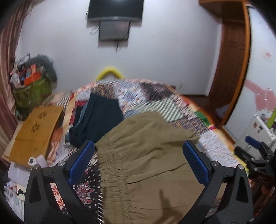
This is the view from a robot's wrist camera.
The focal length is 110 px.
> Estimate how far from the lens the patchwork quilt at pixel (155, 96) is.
The depth is 73.6 centimeters.
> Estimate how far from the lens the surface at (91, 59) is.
The depth is 125.0 centimeters.
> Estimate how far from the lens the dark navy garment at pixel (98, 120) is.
The depth is 47.4 centimeters.
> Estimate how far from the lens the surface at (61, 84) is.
The depth is 129.0 centimeters.
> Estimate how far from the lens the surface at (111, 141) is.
The depth is 35.0 centimeters.
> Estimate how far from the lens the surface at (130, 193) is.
The depth is 16.8 centimeters.
